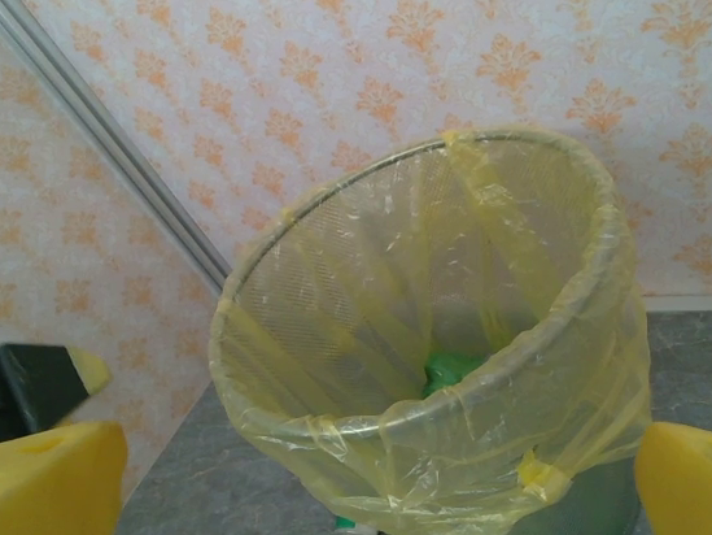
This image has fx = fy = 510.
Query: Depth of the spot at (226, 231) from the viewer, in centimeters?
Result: Approx. 82.9 cm.
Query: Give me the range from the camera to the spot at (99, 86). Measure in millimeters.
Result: Approx. 708 mm.
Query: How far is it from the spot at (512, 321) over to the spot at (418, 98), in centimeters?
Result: Approx. 24.6 cm.
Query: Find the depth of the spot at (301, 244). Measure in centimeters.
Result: Approx. 40.8 cm.
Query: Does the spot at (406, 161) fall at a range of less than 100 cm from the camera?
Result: Yep.
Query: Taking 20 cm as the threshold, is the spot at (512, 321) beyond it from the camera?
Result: Yep.
